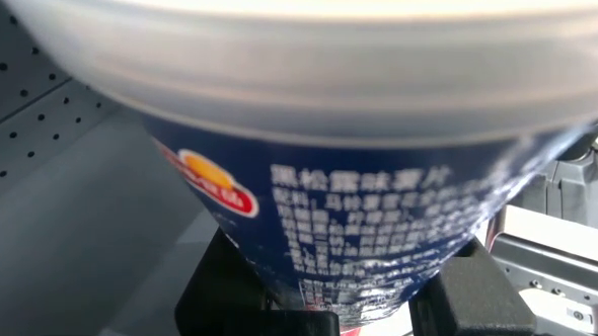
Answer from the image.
**Question:** Estimate depth: point column 573, row 187. I need it in centimeters.
**Answer:** 46.8 cm.

**Question:** Less than 80 cm between the lens and point column 145, row 161? True or false?
**Answer:** True.

**Question:** Tell me whether point column 555, row 261 is closer to the camera than point column 72, row 182. True or false?
**Answer:** False.

**Question:** quick check: point column 7, row 91 or point column 103, row 136 closer to cam?
**Answer:** Point column 7, row 91.

**Question:** At what distance from the camera does point column 91, row 256 appear? I need it in centimeters.
**Answer:** 25.4 cm.

**Question:** dist point column 145, row 161 to point column 72, row 182? I need it in centimeters.
**Answer:** 6.2 cm.

